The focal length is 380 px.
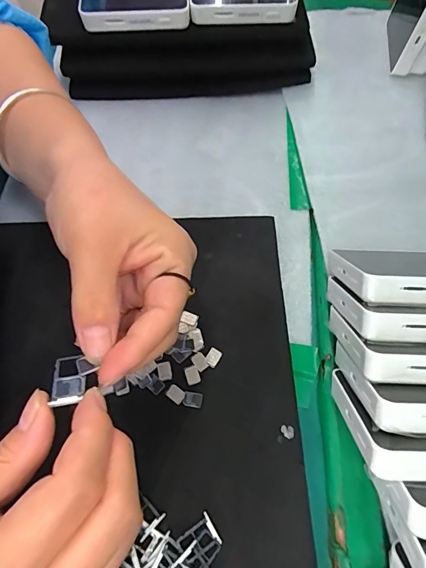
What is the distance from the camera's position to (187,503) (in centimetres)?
24.5

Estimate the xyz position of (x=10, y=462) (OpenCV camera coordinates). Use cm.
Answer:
(-8.2, 7.2, 15.8)

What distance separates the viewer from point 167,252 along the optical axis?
194 millimetres

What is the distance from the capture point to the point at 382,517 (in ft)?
0.781

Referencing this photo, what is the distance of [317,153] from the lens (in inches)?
14.01

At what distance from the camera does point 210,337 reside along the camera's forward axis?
0.284 metres

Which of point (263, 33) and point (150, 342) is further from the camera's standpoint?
point (263, 33)

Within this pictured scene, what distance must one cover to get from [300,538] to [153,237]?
0.205 meters

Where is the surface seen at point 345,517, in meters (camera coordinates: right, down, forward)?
(0.082, 0.146, 0.241)

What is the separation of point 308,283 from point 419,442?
0.148 meters

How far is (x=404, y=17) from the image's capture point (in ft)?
1.453

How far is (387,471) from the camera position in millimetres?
188

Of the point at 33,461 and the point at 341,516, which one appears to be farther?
the point at 341,516

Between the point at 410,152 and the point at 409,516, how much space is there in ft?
1.026

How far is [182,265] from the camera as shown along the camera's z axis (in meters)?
0.197

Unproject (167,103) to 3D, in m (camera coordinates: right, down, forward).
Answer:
(-0.048, -0.188, 0.389)

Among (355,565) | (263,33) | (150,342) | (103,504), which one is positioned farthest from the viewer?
(263,33)

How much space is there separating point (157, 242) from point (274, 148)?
230 mm

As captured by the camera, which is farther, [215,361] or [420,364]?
[215,361]

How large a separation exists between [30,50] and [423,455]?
364 millimetres

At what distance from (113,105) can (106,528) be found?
35.9 centimetres

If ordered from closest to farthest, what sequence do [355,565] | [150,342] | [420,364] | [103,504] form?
1. [103,504]
2. [150,342]
3. [420,364]
4. [355,565]

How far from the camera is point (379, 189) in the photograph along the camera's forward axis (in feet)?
1.118
